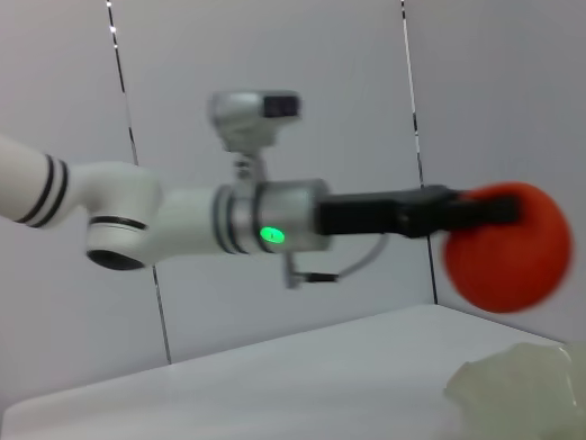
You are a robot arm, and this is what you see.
Range to the spot located at (573,407) (cm)? Roughly is fine. Tell me briefly.
Estimated at 56 centimeters.
Length of the straight line joining the spot located at (573,407) and point (212,370) (cm)? Roughly is fine. Tell me briefly.
Approximately 44 centimeters.
Tell me the distance between the camera and point (415,358). (in cm) Roughly is fine. Tell me briefly.
79 centimeters or so.
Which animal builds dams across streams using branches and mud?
Beavers build dams across streams using branches and mud.
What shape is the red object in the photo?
Round, like a ball
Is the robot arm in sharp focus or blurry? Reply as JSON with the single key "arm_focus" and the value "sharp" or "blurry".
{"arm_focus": "blurry"}
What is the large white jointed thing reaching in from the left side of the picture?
A robot arm
